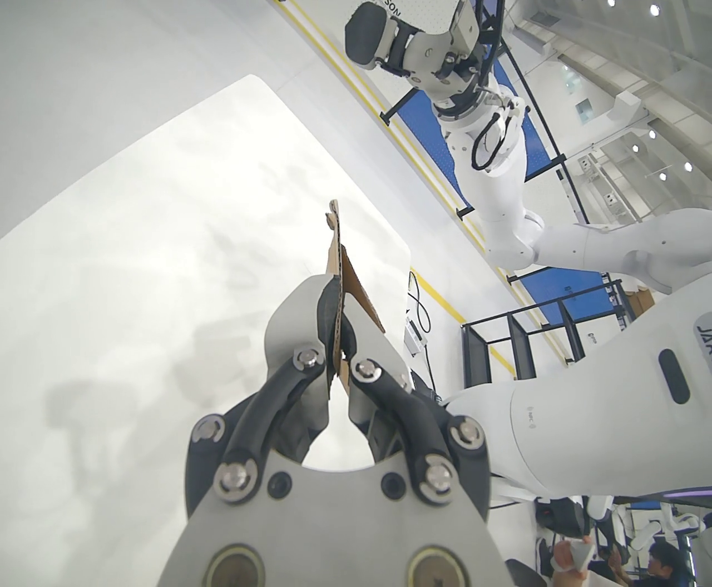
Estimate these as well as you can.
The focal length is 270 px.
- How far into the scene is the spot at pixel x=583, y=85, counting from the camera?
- 4.05 m
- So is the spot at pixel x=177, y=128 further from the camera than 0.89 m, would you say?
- no
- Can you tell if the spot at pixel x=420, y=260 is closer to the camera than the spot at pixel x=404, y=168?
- yes
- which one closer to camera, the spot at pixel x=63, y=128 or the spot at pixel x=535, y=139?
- the spot at pixel x=63, y=128
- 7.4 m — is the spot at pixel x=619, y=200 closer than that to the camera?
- yes
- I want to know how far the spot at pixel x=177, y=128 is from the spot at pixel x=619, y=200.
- 5.86 m
